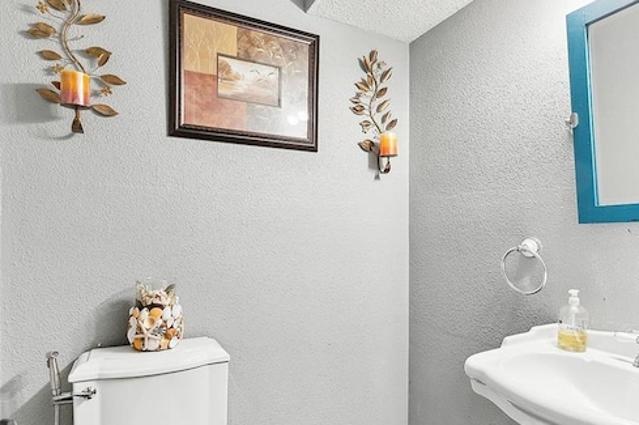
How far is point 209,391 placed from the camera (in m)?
1.24

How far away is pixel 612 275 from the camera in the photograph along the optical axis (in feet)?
3.50

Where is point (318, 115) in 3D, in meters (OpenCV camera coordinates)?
(0.00, -0.41, 1.67)

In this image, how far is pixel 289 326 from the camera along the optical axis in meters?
1.58

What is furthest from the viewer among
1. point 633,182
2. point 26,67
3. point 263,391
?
point 263,391

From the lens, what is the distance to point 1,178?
1.23 metres

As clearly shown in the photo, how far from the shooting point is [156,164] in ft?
4.64

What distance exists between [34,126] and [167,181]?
1.35ft

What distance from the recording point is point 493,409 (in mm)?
1374

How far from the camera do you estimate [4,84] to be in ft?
4.11

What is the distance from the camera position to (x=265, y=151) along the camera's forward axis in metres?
1.58

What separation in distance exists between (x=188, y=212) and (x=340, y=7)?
1042mm

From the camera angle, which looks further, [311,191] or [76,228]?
[311,191]

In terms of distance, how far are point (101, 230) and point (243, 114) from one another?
660mm

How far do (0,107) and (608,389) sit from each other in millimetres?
1914

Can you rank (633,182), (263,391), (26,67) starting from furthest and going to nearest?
(263,391), (26,67), (633,182)

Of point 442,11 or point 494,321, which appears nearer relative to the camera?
point 494,321

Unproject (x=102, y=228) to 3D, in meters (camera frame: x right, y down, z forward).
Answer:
(-0.73, 0.06, 1.34)

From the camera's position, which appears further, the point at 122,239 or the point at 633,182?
the point at 122,239

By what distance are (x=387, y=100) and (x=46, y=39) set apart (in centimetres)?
131

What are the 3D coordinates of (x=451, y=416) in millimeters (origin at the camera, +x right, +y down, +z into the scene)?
(564, 870, 1553)

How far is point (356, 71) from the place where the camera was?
1.78 m

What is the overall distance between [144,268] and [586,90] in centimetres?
155
